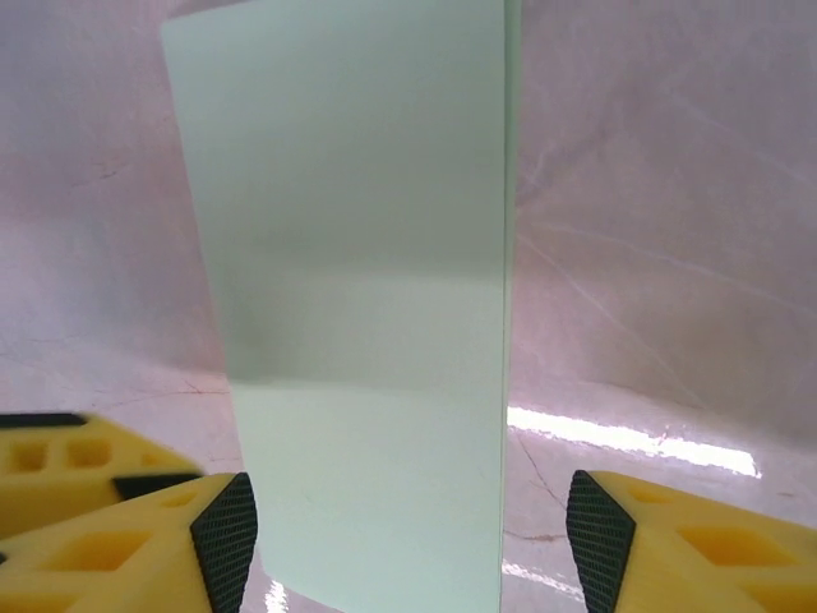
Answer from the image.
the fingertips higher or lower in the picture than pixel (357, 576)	higher
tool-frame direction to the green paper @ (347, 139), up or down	up
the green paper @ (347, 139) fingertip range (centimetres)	8.2
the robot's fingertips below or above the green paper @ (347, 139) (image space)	below
